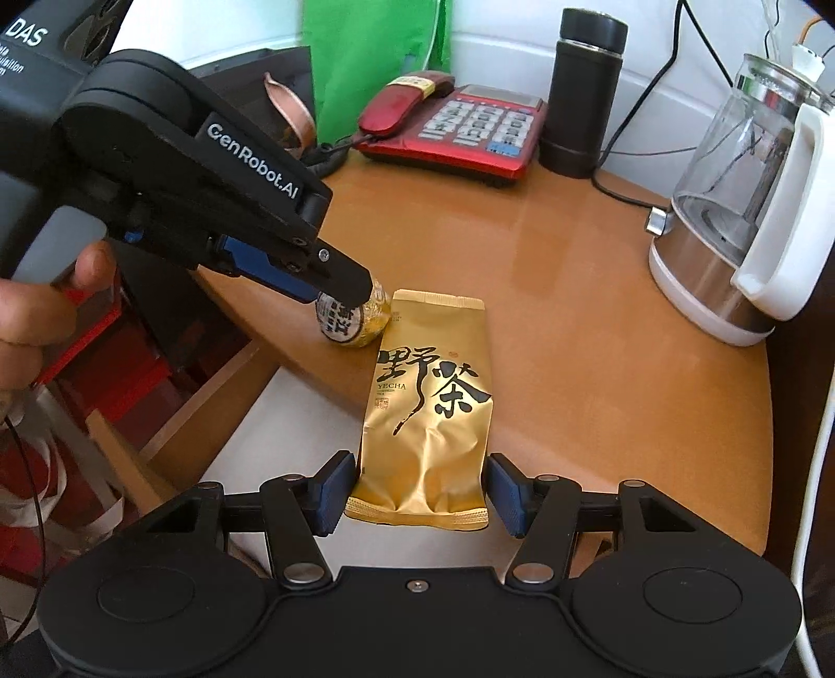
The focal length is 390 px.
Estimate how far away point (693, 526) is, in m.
0.063
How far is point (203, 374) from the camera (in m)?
0.432
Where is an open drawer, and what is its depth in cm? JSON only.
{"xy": [205, 422], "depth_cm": 28.5}
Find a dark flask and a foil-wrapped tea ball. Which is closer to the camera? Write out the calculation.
Dark flask: pixel (587, 94), depth ≈ 29.9 cm
Foil-wrapped tea ball: pixel (358, 321), depth ≈ 18.5 cm
Comparison: 18.5 < 29.9
Closer: foil-wrapped tea ball
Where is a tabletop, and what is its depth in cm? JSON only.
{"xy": [600, 376], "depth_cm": 20.6}
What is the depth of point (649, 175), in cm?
38.4
